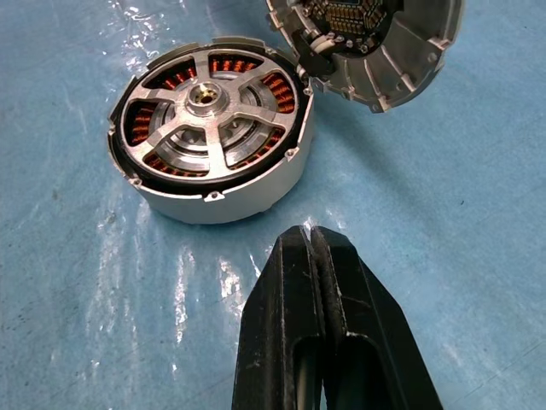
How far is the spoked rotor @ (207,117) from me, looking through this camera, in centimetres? About 14.3 centimetres.
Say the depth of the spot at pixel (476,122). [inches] About 6.7 inches.
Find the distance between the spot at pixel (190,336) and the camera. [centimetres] About 13.8 centimetres.
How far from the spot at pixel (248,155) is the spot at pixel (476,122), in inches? About 4.7 inches.
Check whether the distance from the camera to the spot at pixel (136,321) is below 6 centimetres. No.
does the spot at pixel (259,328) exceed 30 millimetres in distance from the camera Yes.
